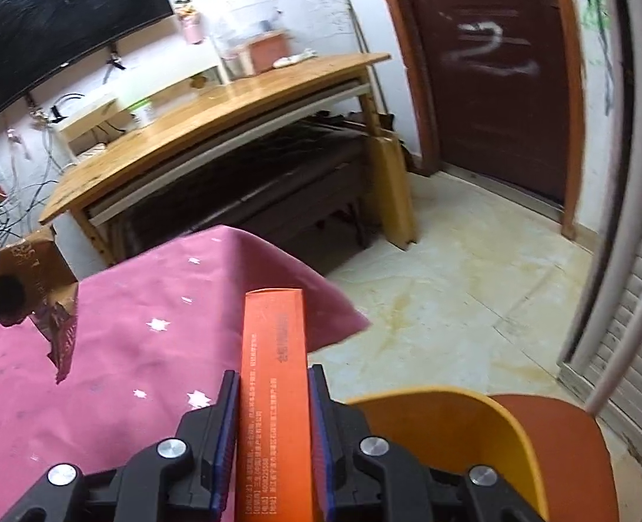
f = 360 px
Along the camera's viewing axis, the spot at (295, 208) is 1147 mm out.
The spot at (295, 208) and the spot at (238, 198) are 196 mm apart.
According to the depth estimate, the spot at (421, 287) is 1242 mm from the camera.
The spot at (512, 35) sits 1066 mm from the camera.
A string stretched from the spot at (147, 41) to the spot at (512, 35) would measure 1456 mm.
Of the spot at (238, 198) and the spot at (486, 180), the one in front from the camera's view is the spot at (238, 198).
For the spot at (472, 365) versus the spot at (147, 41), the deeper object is the spot at (147, 41).
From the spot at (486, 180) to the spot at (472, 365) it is 1004 mm.
